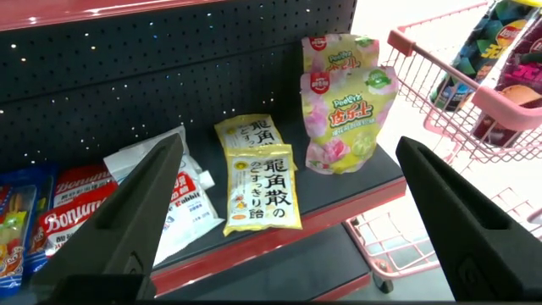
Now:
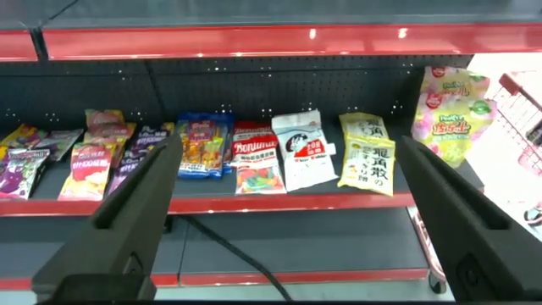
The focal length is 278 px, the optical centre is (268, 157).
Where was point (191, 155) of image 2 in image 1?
out of view
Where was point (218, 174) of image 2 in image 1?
[15, 282]
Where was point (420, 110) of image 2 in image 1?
[306, 99]
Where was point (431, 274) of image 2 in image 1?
[374, 276]
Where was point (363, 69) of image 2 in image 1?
[223, 57]
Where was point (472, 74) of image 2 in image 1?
[358, 38]
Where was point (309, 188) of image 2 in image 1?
[182, 252]
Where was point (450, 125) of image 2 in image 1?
[349, 110]
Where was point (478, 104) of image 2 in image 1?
[374, 75]
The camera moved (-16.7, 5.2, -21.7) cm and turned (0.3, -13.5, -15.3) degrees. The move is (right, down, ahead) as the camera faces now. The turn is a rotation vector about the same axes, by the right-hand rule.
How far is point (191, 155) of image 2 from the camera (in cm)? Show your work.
Same point in image 1: out of view, so can't triangulate
Estimated depth ~ 71.6 cm
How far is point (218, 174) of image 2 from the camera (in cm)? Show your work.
Same point in image 1: (15, 282)
Lens distortion: small
Corrected for the turn = (15, 282) rotated by (-0.3, 13.5, 15.3) degrees = (96, 211)
Disparity in x = 96 - 218 = -122 px
Pixels from centre = 96 - 268 = -172 px
Depth = (focal length * move right - pixels from centre * move ahead) / disparity = (278 * (-16.7) - (-172) * (-21.7)) / (-122) = (-4642.6 - 3732.4) / (-122) = -8375 / (-122) = 68.6 cm
